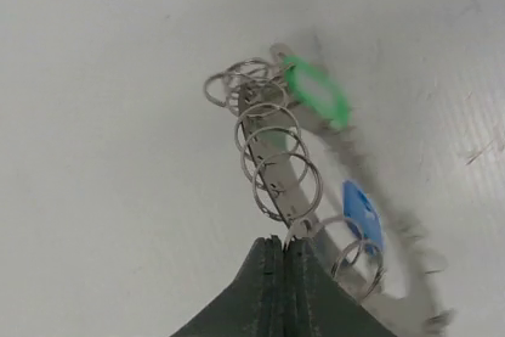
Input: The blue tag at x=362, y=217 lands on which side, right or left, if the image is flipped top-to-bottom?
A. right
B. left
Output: A. right
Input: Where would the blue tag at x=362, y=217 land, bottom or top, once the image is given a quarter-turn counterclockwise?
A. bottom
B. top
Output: B. top
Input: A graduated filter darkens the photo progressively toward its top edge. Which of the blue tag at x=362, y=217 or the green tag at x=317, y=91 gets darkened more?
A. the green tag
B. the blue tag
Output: A. the green tag
